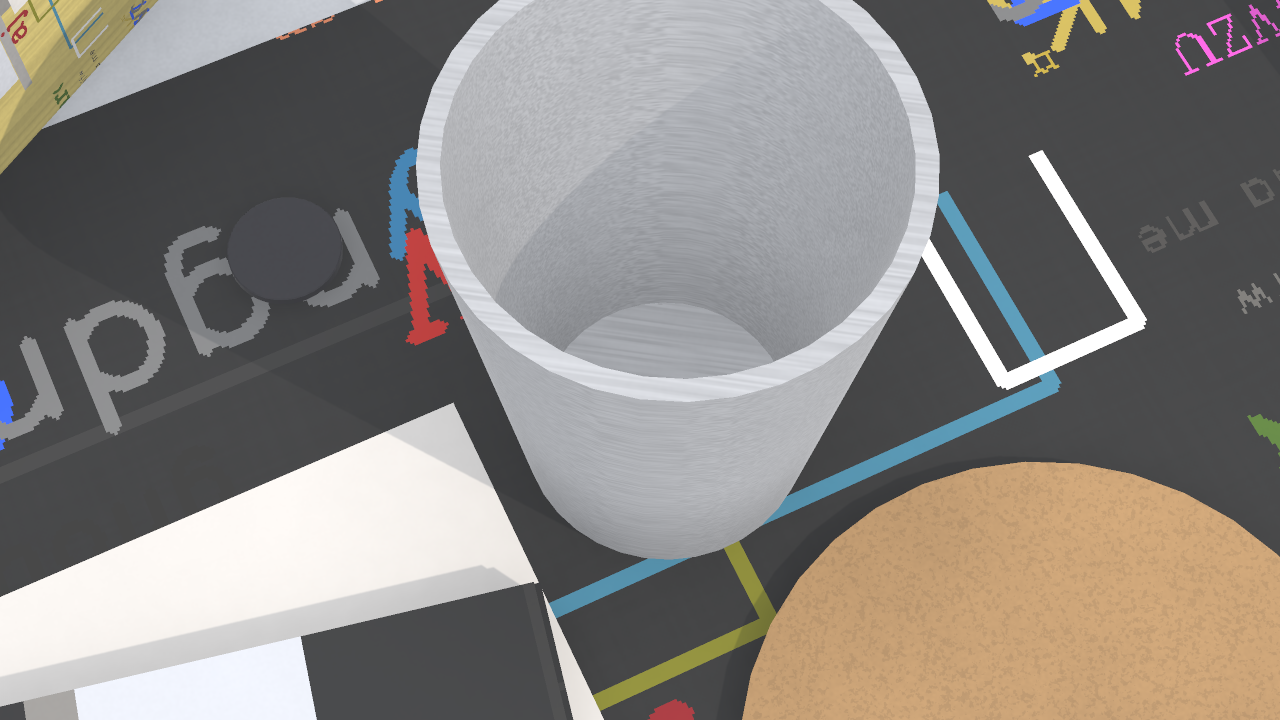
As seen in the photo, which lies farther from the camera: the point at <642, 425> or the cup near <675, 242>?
The cup near <675, 242>.
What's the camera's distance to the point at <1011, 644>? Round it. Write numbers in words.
Fourteen inches.
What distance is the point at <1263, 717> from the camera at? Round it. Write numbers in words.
Thirteen inches.
